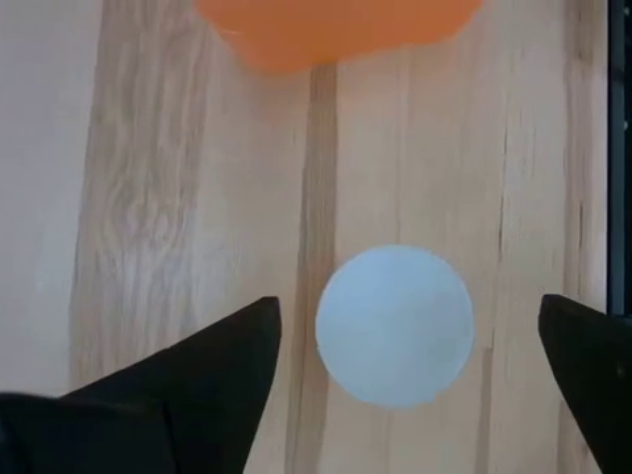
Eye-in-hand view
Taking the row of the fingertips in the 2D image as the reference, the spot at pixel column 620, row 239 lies above it.
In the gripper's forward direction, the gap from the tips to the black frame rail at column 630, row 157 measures 0.117 m.
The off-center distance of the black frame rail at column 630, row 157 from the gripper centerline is 0.117 m right.
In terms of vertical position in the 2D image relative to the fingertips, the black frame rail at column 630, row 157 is further up.
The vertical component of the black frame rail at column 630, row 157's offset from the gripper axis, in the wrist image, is 0.023 m up.
